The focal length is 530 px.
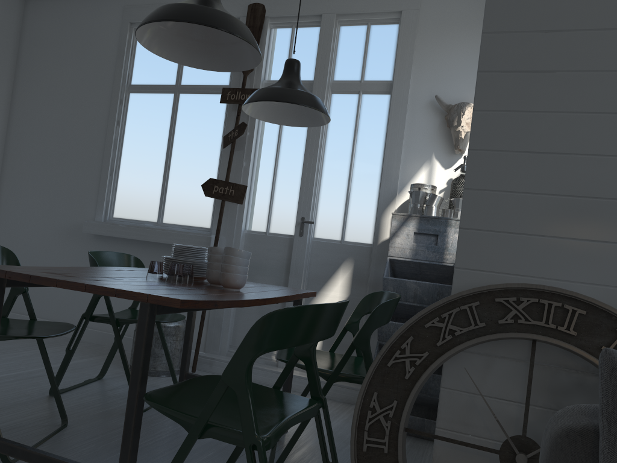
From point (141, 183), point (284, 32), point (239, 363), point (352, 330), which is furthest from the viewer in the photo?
point (141, 183)

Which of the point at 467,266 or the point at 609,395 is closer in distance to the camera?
the point at 609,395

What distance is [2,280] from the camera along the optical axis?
2249mm

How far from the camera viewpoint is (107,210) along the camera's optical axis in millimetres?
5499

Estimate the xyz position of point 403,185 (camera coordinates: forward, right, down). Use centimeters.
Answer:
(445, 79, -46)

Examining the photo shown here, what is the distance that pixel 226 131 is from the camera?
199 inches

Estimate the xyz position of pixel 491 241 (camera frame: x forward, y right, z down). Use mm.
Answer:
(1945, 668, 1)

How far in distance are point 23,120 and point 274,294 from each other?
4.68m

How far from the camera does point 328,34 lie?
475cm

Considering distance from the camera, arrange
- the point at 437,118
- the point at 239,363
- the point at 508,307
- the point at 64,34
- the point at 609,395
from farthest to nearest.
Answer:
the point at 64,34 > the point at 437,118 > the point at 508,307 > the point at 239,363 > the point at 609,395

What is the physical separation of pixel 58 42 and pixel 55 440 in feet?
15.3

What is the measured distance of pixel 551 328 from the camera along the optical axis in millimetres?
1787

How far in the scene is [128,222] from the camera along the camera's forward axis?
5.43m

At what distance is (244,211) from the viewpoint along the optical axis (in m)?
4.94

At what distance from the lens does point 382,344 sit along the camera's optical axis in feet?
12.4

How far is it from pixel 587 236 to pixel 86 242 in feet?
16.2

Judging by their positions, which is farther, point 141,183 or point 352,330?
point 141,183

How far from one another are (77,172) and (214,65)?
3.20 meters

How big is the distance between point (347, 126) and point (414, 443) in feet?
8.71

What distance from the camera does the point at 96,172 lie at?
18.2 feet

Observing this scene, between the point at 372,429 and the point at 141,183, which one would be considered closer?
the point at 372,429

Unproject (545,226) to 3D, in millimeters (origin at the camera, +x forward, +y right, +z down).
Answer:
(1888, 838, -50)

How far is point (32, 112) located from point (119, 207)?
1.60 m
